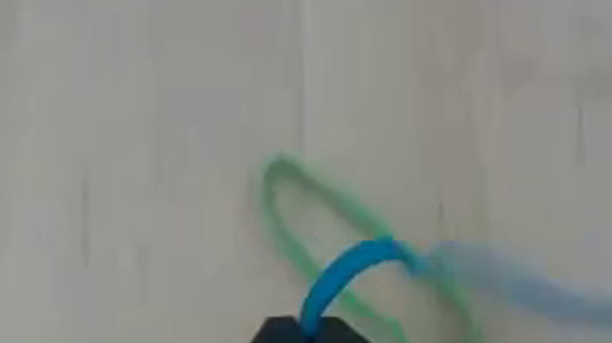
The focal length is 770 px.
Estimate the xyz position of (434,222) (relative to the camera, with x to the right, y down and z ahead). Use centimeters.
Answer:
(3.5, 1.4, 21.9)

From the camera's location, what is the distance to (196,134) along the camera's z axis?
23.2cm

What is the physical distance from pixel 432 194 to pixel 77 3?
0.420ft

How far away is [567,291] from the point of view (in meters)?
0.211

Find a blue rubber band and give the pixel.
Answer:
[344, 272]

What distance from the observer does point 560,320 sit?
0.209 metres

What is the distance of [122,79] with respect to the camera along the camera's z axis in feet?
0.783

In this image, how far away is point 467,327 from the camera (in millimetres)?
210

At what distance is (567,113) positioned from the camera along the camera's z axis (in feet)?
0.736

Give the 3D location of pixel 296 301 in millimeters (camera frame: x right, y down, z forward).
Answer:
(-3, 36, 215)

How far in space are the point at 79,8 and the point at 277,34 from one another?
2.60 inches

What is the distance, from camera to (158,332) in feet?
0.708

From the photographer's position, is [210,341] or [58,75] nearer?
[210,341]

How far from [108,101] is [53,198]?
0.035 m

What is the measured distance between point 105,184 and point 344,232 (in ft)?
0.240

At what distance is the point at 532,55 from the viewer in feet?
0.754

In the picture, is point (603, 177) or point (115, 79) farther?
point (115, 79)
